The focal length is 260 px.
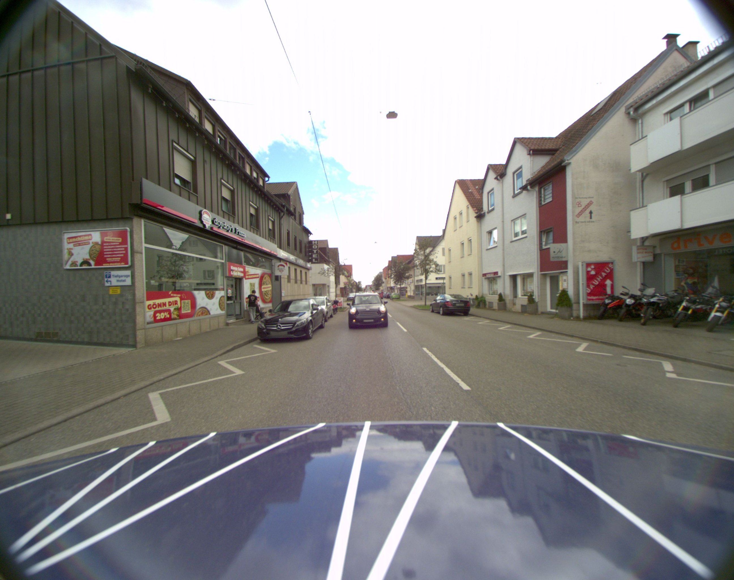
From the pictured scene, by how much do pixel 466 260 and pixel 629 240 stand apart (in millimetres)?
12387

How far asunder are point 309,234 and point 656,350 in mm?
27833

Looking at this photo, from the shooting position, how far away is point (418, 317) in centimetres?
1707

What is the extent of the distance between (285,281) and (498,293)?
16.3 meters

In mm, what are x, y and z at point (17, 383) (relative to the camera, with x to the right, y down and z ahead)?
(-6668, 1707, 4895)

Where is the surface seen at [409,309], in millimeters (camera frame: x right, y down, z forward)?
(3789, 1559, 23622)

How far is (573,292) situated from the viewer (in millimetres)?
11814

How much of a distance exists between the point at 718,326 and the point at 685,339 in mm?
950

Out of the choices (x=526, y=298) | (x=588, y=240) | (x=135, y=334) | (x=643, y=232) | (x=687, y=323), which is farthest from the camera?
(x=526, y=298)

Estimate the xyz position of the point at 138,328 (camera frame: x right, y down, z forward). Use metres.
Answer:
(-6.48, 1.01, 7.24)

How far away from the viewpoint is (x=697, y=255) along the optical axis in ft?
36.1

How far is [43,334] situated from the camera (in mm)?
7432

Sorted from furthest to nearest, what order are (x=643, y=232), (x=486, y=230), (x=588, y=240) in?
(x=486, y=230)
(x=588, y=240)
(x=643, y=232)

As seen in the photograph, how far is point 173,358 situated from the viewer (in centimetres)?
690

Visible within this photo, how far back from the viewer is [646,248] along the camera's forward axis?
11.0 meters

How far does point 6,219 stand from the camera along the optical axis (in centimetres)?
737

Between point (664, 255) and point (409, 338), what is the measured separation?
1109cm

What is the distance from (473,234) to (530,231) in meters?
7.31

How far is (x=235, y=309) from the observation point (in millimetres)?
13473

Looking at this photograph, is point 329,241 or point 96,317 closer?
point 96,317

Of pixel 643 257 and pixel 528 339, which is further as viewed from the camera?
pixel 643 257

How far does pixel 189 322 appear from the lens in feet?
30.7

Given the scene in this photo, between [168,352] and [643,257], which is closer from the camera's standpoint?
[168,352]
